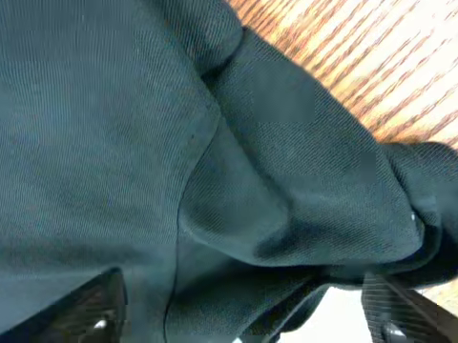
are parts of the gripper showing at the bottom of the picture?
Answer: yes, at both bottom corners
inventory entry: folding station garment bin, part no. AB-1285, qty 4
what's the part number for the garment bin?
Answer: it's AB-1285
Check: the black fabric at x=311, y=191 lies to the left of the end effector? (Y/N)
Answer: N
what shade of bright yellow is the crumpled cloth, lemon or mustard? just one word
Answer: teal
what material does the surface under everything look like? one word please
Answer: wood
